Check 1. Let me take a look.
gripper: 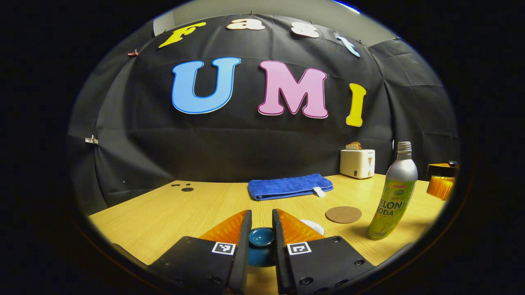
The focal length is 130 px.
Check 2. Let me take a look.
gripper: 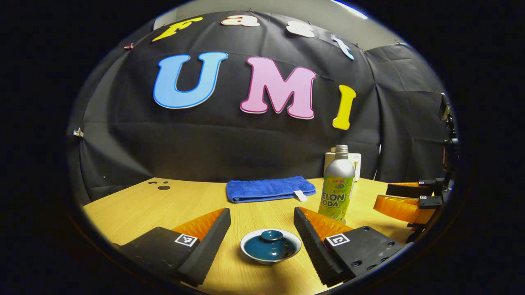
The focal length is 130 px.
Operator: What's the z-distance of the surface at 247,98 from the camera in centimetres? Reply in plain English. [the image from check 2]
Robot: The camera's distance to the surface at 247,98 comes out to 50.3 cm.
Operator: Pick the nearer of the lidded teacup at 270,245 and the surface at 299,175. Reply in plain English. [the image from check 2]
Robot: Comparing the lidded teacup at 270,245 and the surface at 299,175, the smaller distance from the camera belongs to the lidded teacup at 270,245.
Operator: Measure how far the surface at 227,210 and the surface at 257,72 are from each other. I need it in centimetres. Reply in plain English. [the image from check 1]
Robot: A string stretched from the surface at 227,210 to the surface at 257,72 would measure 62.1 cm.
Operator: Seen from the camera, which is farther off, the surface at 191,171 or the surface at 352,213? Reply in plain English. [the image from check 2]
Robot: Comparing the surface at 191,171 with the surface at 352,213, the object at greater depth is the surface at 191,171.
